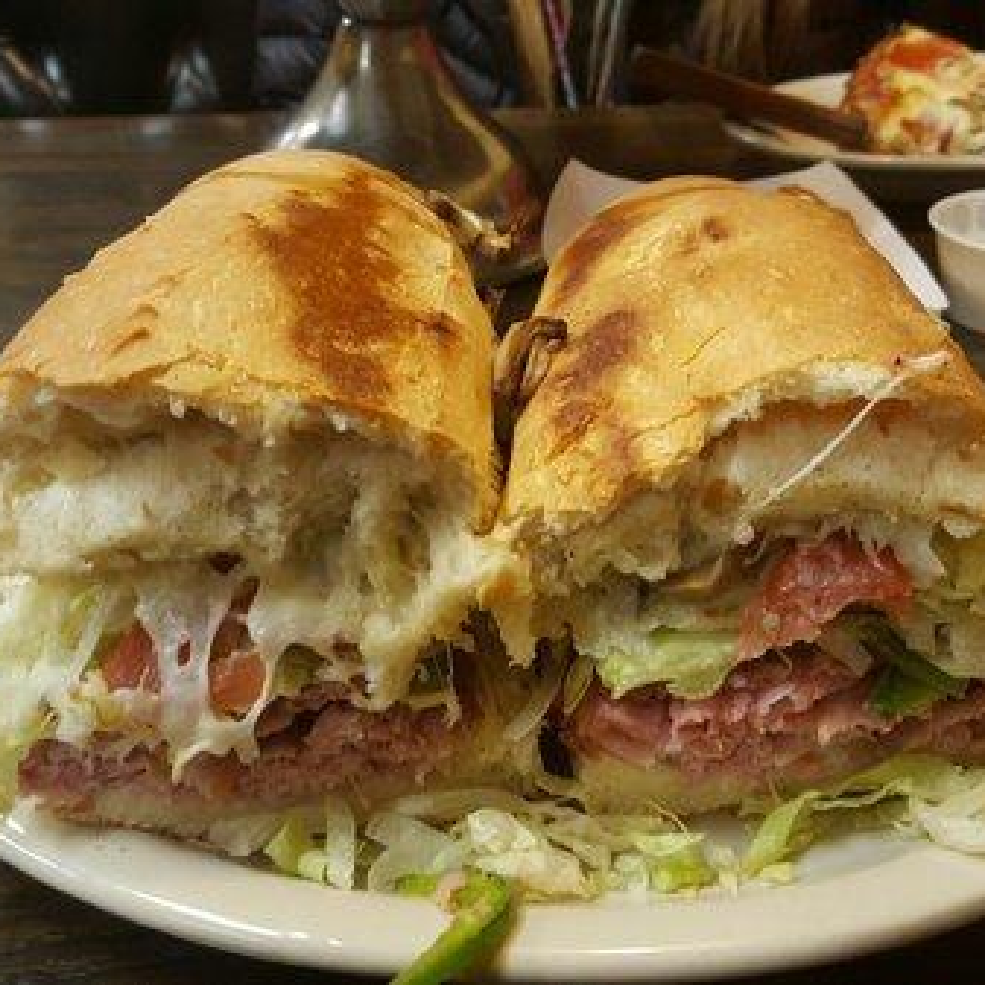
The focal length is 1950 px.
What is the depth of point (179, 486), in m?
0.40
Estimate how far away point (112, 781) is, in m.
0.41
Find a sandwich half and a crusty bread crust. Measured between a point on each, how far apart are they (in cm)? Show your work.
Sandwich half: at (235, 521), depth ~ 40.6 cm
Crusty bread crust: at (270, 317), depth ~ 41.4 cm
Difference across the image ~ 4.4 cm
Depth difference = 41.4 - 40.6 = 0.8 cm
Total distance = sqrt(difference across the image**2 + depth difference**2) = sqrt(4.4**2 + 0.8**2) = 4.5 cm
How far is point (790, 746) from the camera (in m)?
0.42
